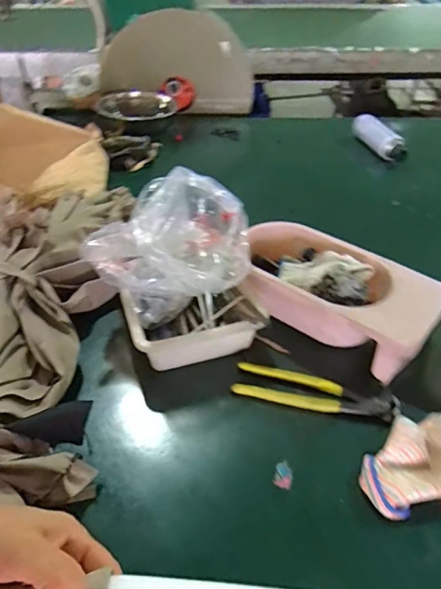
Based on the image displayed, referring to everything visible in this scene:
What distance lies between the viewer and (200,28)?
4.165ft

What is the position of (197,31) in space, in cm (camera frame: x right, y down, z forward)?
(-6.2, -72.5, 127.8)

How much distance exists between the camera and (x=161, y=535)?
0.478m

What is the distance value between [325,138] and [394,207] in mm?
330

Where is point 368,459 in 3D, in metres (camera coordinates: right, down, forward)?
(0.167, 0.186, 0.522)

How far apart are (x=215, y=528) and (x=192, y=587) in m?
0.216

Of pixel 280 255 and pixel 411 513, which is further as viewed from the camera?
pixel 280 255

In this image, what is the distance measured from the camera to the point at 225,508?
50.1cm

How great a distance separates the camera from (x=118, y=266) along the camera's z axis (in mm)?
613

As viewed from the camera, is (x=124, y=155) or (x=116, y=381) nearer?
(x=116, y=381)

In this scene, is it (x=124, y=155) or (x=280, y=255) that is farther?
(x=124, y=155)

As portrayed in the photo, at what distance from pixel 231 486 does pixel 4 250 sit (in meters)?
0.473

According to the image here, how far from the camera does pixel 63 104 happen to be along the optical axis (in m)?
1.546

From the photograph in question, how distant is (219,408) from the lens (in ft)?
2.001

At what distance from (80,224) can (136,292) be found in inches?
7.16

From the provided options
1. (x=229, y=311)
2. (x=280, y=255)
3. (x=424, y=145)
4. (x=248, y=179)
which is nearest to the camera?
(x=229, y=311)

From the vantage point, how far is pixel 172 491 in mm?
520

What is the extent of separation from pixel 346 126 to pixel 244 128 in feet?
0.893

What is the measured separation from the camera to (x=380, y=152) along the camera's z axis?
1.119 metres

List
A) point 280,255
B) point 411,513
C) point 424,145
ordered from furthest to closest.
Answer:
point 424,145 → point 280,255 → point 411,513

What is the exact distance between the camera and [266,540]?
46.1 cm

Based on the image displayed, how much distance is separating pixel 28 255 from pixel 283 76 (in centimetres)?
201.4

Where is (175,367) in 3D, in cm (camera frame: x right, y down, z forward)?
(-6.3, 10.1, 63.8)
